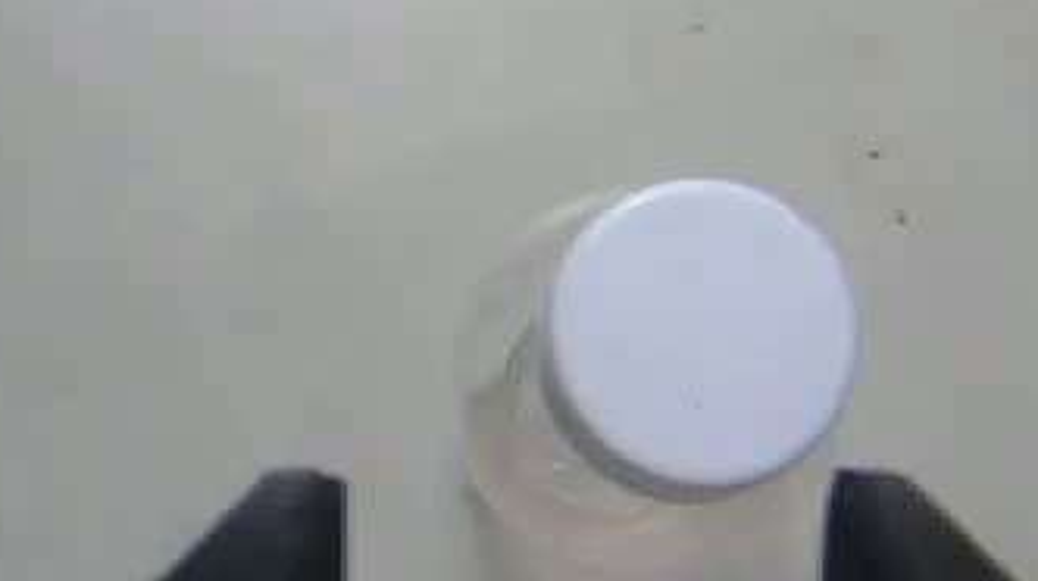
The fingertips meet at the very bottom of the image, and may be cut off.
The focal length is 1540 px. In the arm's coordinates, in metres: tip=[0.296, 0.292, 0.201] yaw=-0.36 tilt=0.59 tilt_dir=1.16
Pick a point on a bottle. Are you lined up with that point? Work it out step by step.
Bottle: pixel (683, 363)
Going straight down, the gripper lands at: (542, 545)
Gap right in the picture ≈ 0.014 m
Gap up in the picture ≈ 0.023 m
Picture right, in the arm's axes = (cos(yaw), sin(yaw)) = (cos(-0.36), sin(-0.36)) = (0.936, -0.352)
Picture up, in the arm's axes = (-sin(yaw), cos(yaw)) = (0.352, 0.936)
Move = gap right × picture right + gap up × picture up = 0.014 × (0.936, -0.352) + 0.023 × (0.352, 0.936) = (0.021, 0.017) m
Goal = tip + move = (0.296, 0.292) + (0.021, 0.017) = (0.317, 0.309) m
Distance to move = √(0.021² + 0.017²) = 0.027 m
Lined up (within 0.02 m)? 0.027 ≥ 0.02, so no
